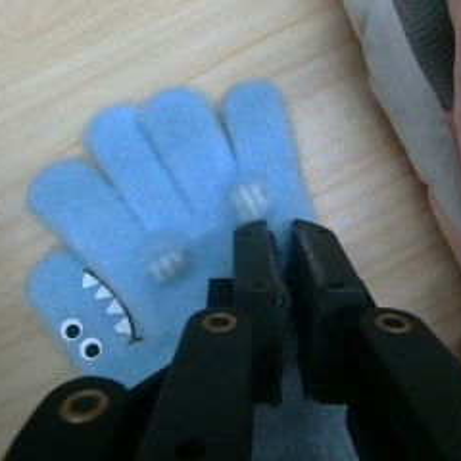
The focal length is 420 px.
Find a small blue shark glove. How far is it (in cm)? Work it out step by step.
Pixel: (196, 175)
Opposite edges: (44, 318), (281, 104)
Span in pixels = sqrt((281 - 44)^2 + (318 - 104)^2) = 319 px
True span ≈ 9.3 cm
Depth = focal length * true span / span in pixels = 420 * 9.3 / 319 = 12.2 cm
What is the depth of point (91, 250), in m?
0.122
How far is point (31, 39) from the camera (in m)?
0.139
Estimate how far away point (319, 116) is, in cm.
12.5
